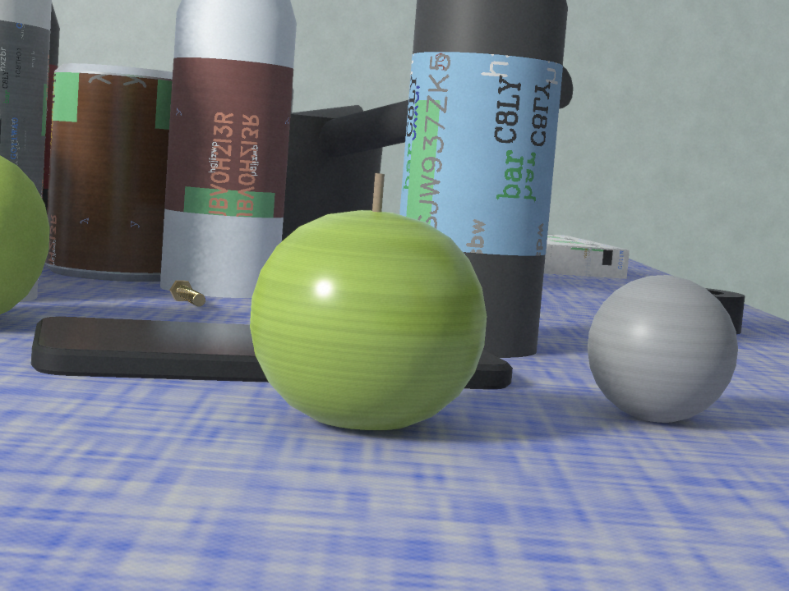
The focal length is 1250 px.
[INFO] distance from camera to the ball seen at column 662, row 348: 35.6 cm
[INFO] the bolt seen at column 186, row 293 camera depth: 56.6 cm
[INFO] farther target (pixel column 519, row 180, the can seen at column 108, row 171): the can seen at column 108, row 171
[INFO] the bolt seen at column 186, row 293 to the can seen at column 108, row 171 straight line: 10.9 cm
